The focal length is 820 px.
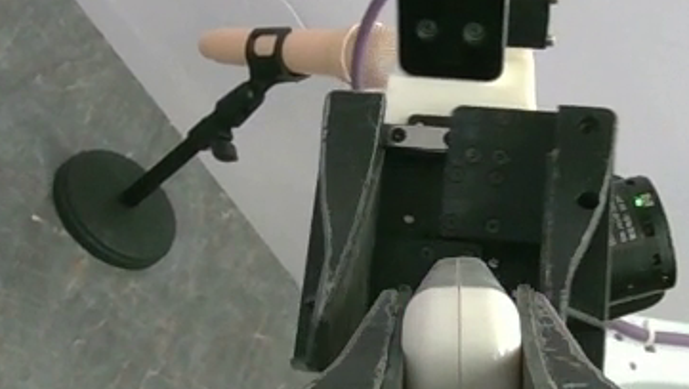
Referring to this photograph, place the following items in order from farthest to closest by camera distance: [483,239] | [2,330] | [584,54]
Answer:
[584,54]
[2,330]
[483,239]

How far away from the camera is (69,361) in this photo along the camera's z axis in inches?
25.52

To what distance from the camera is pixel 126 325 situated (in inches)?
27.94

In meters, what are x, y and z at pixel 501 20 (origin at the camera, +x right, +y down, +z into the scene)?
(0.059, -0.065, 0.302)

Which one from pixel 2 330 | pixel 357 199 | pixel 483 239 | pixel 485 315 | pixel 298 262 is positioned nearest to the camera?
pixel 485 315

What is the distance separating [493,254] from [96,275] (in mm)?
495

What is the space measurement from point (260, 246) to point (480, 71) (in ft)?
2.009

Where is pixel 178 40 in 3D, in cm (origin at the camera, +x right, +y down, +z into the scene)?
(-17.1, -16.4, 91.4)

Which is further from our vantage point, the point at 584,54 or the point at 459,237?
the point at 584,54

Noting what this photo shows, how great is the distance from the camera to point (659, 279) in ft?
1.171

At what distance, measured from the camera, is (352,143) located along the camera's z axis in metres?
0.284

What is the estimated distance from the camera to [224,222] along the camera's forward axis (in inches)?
34.64

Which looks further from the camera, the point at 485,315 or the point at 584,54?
the point at 584,54

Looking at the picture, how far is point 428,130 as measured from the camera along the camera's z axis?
1.007ft

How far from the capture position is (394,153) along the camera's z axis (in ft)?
1.007

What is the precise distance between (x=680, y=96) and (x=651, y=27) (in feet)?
0.240

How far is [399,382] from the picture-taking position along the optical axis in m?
0.104

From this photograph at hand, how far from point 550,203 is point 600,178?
21 millimetres

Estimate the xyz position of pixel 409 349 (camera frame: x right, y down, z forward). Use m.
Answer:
(0.009, 0.021, 0.110)

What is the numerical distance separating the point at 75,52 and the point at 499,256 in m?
0.658

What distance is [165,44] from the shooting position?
3.014ft

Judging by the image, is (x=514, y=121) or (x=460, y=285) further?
(x=514, y=121)
